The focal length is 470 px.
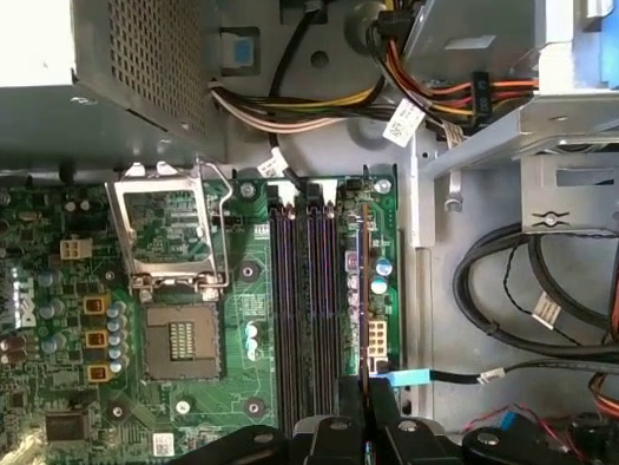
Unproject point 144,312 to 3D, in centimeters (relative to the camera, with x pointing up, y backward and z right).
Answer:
(-4.3, -25.5, -8.9)

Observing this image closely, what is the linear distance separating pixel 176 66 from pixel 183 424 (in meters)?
0.186

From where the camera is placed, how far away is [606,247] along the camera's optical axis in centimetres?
25.4

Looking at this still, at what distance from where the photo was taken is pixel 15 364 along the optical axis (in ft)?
0.852

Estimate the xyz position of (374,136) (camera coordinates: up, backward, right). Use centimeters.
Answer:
(5.3, -25.9, 3.6)

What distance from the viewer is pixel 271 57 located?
259 mm

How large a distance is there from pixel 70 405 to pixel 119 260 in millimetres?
86

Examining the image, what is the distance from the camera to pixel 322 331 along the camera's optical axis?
0.245 meters

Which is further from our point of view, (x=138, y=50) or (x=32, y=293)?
(x=32, y=293)

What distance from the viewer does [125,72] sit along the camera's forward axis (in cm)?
13.7

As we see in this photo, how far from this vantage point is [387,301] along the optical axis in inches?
9.75

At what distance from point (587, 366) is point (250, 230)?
0.185 m

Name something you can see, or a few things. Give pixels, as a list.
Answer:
- ram [361,301]

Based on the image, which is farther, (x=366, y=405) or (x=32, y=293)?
(x=32, y=293)

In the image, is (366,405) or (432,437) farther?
(366,405)

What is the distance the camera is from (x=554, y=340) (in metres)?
0.255

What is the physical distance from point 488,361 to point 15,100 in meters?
0.250

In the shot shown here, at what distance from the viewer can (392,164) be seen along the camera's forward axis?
25.8 centimetres
